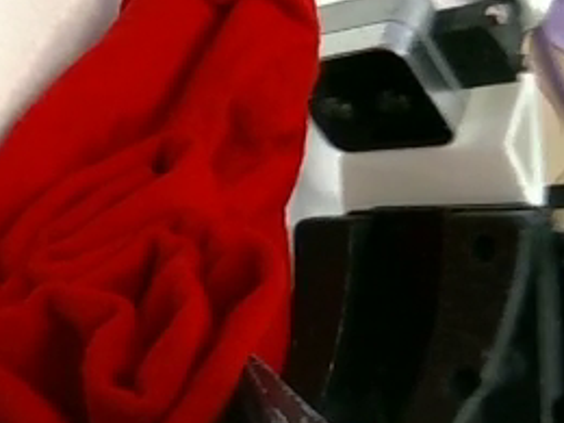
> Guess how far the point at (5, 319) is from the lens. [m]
0.13
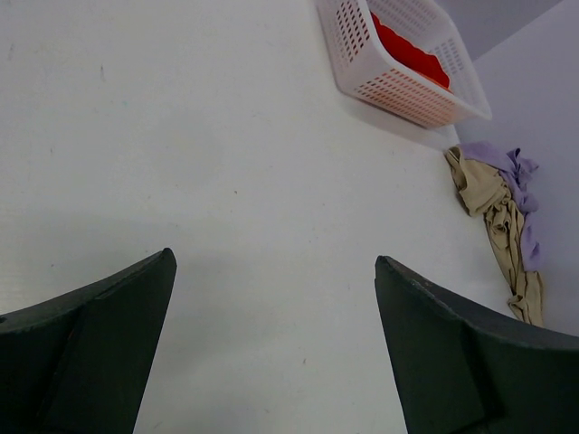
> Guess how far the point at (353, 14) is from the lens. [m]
0.50
